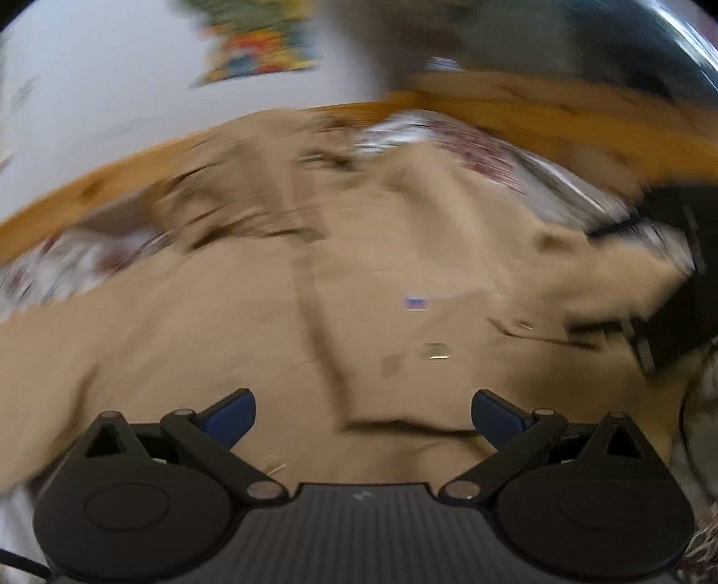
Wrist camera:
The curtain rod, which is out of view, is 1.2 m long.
- distance camera the tan garment at [251, 323]
- 11.7in
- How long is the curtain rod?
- 1.2 m
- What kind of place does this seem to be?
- It seems to be an indoor room with a wooden rail or frame in front of a pale wall.
- Tell me: the small coloured label at [416, 303] or the patterned sheet at [479, 149], which is nearer the camera?
- The small coloured label
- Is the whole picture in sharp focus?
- No, the picture is soft, and the background is especially blurry.
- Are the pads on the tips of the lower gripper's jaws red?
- No, they're blue.
